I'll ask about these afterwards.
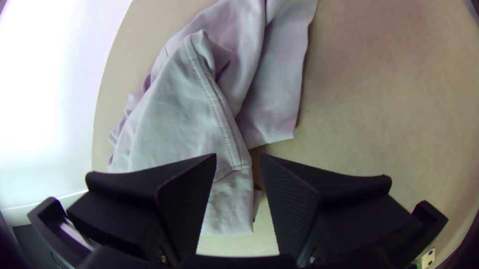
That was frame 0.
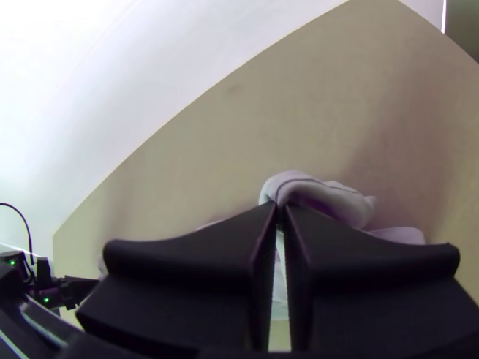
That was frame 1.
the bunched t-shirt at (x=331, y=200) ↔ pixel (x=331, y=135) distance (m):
0.16
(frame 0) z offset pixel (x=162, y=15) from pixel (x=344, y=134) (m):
0.09
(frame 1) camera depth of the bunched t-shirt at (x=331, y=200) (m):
0.14
